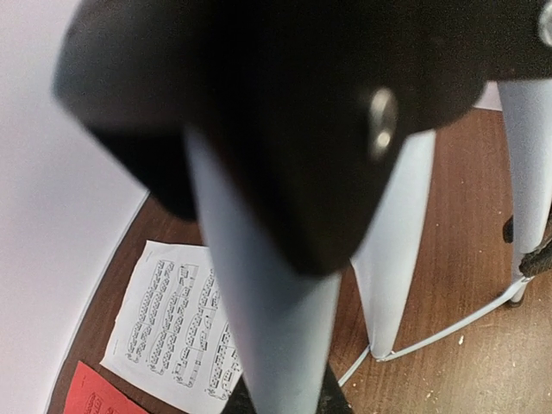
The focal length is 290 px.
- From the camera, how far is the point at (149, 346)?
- 327 mm.
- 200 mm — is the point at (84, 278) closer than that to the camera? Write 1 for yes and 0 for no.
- 0
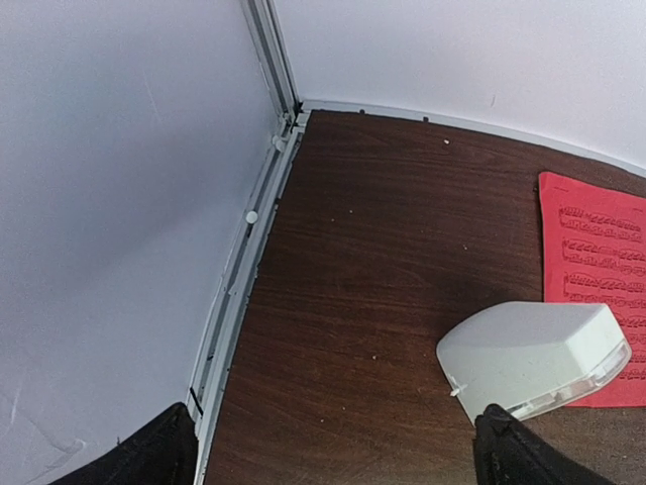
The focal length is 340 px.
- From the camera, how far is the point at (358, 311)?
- 362 mm.
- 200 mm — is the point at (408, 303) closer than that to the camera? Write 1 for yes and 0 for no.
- 0
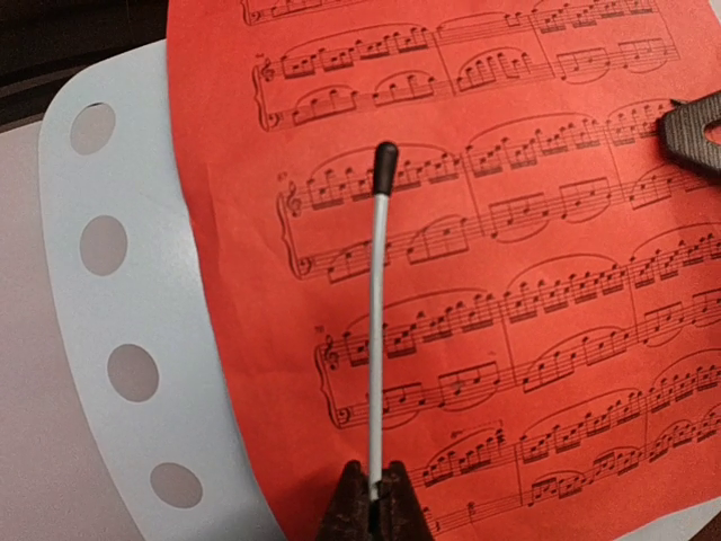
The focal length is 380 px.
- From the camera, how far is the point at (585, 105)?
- 107 mm.
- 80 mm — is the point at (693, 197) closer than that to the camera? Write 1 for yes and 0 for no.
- 0
